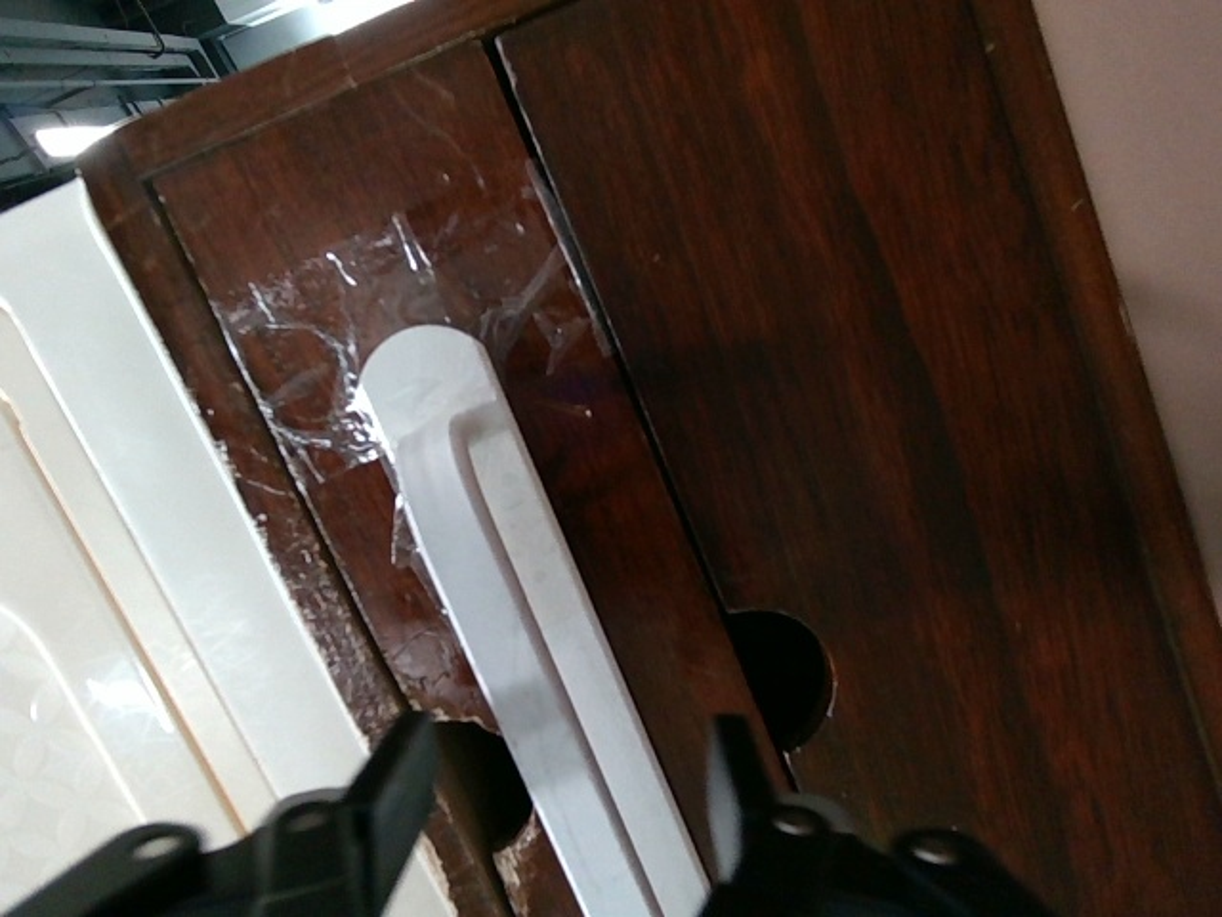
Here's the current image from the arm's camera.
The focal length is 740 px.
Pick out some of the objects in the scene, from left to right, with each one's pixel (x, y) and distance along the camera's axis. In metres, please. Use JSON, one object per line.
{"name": "white panel", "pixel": [157, 661], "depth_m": 0.185}
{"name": "clear plastic tape", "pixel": [337, 306], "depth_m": 0.171}
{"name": "white plastic handle", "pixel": [493, 549], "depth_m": 0.164}
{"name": "dark wooden cabinet", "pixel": [810, 314], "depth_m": 0.179}

